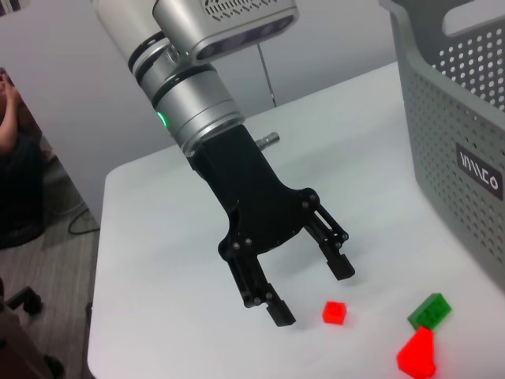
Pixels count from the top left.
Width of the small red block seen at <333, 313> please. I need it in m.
Roughly 0.018 m.
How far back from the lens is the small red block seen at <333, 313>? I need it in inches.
The camera is 15.2 in from the small red block seen at <333, 313>.
